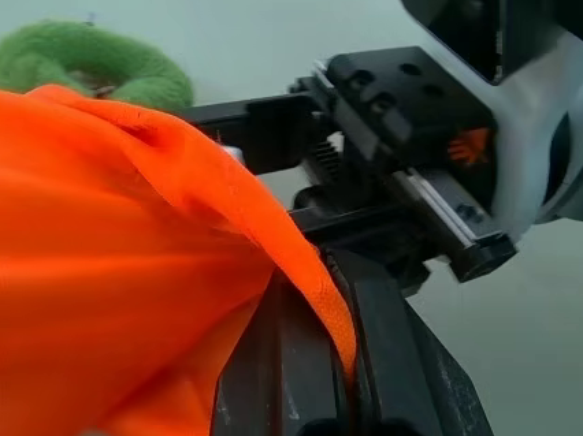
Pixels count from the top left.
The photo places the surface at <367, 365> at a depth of 6.6 centimeters.
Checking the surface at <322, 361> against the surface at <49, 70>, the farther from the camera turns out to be the surface at <49, 70>.
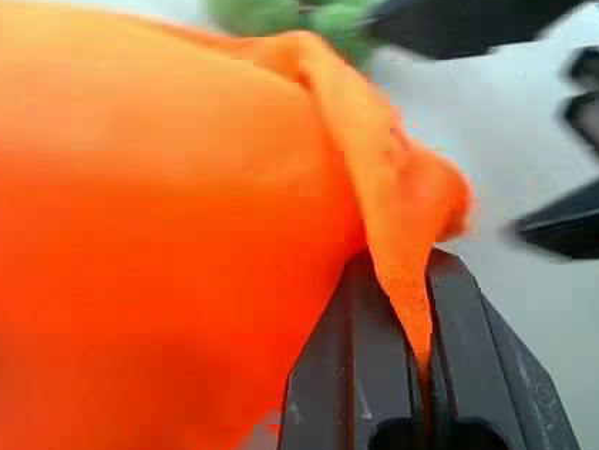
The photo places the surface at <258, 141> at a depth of 9.9 centimeters.
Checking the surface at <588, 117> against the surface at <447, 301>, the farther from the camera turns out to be the surface at <588, 117>.
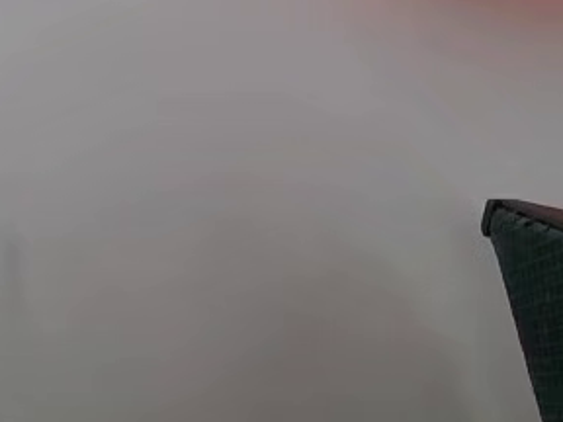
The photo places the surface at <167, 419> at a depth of 9.4 centimeters.
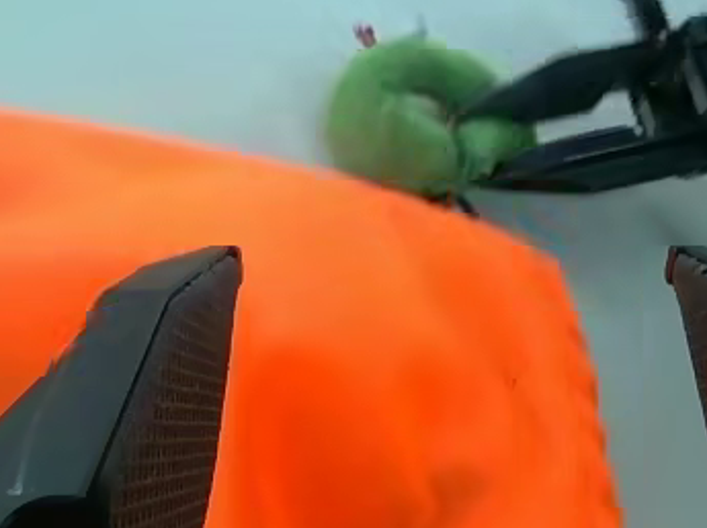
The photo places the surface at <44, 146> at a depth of 18.0 centimeters.
